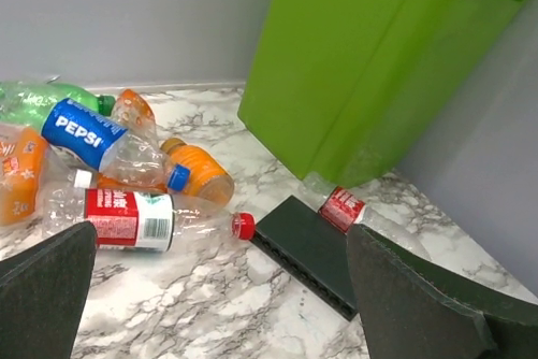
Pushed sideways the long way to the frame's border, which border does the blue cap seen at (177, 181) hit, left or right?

right

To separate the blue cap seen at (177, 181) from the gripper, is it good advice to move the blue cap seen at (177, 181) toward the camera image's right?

no

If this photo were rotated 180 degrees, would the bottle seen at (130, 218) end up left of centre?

no

